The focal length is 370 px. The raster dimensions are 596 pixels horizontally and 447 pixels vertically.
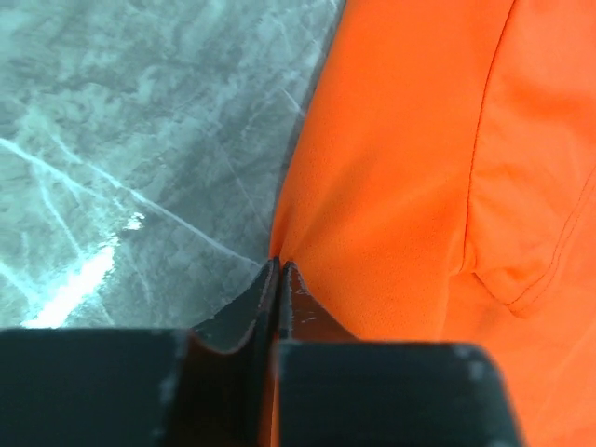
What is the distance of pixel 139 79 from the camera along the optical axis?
0.427ft

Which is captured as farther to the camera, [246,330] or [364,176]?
[364,176]

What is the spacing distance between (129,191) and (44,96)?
4.1 centimetres

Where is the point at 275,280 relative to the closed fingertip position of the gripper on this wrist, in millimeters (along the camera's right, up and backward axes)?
(-1, 0, 29)

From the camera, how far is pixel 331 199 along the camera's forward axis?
14.8 cm

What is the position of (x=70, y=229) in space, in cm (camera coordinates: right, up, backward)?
(-8.1, -0.1, -12.9)

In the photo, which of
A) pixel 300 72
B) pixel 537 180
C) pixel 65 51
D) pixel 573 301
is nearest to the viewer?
pixel 65 51

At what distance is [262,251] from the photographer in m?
0.152

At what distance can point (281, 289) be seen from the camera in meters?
0.114

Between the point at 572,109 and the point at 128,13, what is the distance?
209 millimetres

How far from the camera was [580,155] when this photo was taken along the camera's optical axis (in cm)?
19.2

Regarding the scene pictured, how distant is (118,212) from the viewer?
13.3 centimetres

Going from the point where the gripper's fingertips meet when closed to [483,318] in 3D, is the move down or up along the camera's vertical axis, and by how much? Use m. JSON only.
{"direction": "down", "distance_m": 0.030}

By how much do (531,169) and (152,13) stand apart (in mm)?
184

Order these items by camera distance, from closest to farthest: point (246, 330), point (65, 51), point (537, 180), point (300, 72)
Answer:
1. point (246, 330)
2. point (65, 51)
3. point (300, 72)
4. point (537, 180)

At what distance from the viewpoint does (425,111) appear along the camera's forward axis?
0.523 feet

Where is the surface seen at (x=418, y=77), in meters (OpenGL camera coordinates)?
(0.053, 0.064, -0.156)

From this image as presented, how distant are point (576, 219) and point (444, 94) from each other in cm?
11.0

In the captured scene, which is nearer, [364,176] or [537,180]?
[364,176]

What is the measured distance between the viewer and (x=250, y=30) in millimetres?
140

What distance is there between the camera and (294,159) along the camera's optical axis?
0.480ft

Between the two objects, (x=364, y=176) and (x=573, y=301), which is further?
(x=573, y=301)

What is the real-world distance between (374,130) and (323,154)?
2.5cm

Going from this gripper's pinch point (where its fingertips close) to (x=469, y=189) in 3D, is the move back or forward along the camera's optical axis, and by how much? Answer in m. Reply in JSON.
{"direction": "forward", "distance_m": 0.021}

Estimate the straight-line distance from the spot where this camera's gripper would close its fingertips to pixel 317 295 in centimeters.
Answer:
1.8

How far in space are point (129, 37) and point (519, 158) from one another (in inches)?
7.05

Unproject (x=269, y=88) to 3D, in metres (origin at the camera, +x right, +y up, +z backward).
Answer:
(-0.011, 0.055, -0.145)
